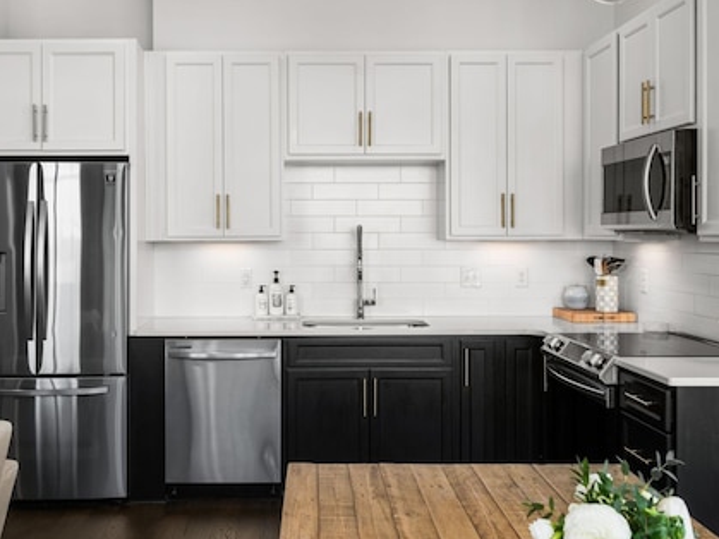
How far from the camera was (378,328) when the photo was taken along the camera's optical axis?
418cm

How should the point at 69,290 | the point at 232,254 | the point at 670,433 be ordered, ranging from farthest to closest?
the point at 232,254, the point at 69,290, the point at 670,433

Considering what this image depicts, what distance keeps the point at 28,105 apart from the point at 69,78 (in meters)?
0.25

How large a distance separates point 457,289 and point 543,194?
74 cm

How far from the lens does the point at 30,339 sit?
391 cm

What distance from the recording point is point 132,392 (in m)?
4.02

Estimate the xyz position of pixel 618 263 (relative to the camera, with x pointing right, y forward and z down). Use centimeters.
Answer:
(142, 453, -3)

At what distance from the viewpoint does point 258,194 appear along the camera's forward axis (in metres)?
4.32

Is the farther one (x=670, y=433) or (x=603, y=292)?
(x=603, y=292)

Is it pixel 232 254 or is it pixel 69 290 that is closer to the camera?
pixel 69 290

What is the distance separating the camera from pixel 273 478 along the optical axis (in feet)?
13.4

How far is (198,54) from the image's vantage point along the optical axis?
14.0 feet

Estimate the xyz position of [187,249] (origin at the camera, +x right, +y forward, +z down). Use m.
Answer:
(-0.99, 4.62, -0.11)

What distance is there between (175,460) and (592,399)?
203 cm

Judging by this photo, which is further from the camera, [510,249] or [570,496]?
[510,249]

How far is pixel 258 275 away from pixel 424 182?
3.62ft

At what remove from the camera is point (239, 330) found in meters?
4.09

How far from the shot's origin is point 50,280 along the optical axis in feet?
12.8

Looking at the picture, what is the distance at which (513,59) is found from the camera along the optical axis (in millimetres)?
4421

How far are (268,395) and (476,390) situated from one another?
1049mm

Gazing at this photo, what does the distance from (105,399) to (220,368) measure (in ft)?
1.92

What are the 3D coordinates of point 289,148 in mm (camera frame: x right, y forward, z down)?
(-381, 4337, -653)

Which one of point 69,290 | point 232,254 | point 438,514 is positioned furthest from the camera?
point 232,254
